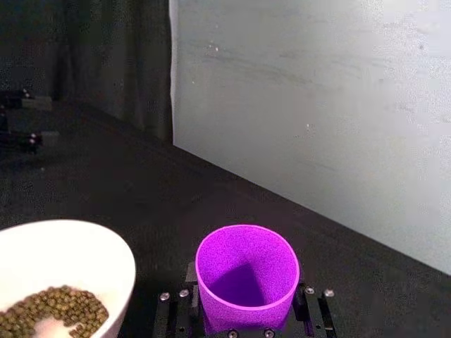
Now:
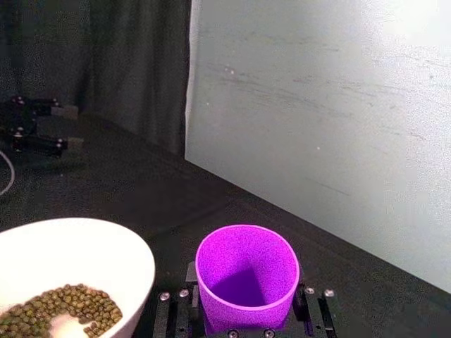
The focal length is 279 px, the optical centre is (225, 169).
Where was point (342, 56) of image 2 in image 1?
[329, 28]
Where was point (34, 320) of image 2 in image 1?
[17, 326]
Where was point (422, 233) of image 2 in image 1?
[411, 205]
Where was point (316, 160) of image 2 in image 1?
[305, 137]
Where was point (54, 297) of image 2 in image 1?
[37, 301]
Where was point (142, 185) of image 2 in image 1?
[128, 174]
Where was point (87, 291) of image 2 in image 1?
[72, 293]
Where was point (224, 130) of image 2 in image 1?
[211, 110]
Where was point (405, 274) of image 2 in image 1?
[393, 250]
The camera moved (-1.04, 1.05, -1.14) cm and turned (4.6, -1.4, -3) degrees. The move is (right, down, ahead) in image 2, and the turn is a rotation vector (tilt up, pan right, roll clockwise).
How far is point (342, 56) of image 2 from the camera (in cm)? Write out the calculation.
Match in image 1: (329, 28)
Lens distortion: small
Without the rotation = (329, 28) rotated by (-4.6, 1.4, 3) degrees = (339, 59)
Shift in x = 339 - 342 = -3 px, too small to triangulate
Depth by eye: about 63.5 cm
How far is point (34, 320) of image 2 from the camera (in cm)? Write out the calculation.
Match in image 1: (17, 326)
Lens distortion: small
Without the rotation = (17, 326) rotated by (-4.6, 1.4, 3) degrees = (9, 342)
Shift in x = 9 - 34 = -25 px
Pixels from centre = 9 - 225 = -216 px
Depth = (focal length * move right - pixels from centre * move ahead) / shift = (279 * (-1.04) - (-216) * (-1.14)) / (-25) = (-290.16 - 246.24) / (-25) = -536.4 / (-25) = 21.5 cm
